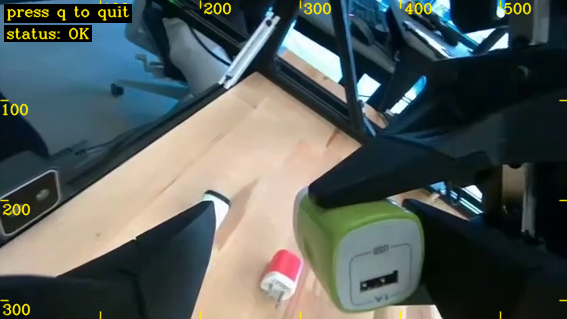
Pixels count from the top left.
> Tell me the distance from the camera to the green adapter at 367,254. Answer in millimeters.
80 millimeters
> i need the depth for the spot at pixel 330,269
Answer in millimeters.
80 millimeters
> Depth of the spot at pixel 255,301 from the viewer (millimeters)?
275 millimeters
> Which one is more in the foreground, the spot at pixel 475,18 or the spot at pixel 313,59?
the spot at pixel 475,18
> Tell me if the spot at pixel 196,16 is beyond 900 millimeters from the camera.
no
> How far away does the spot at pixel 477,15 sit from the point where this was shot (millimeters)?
121 millimeters
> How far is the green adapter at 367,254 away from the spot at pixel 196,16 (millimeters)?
608 millimeters
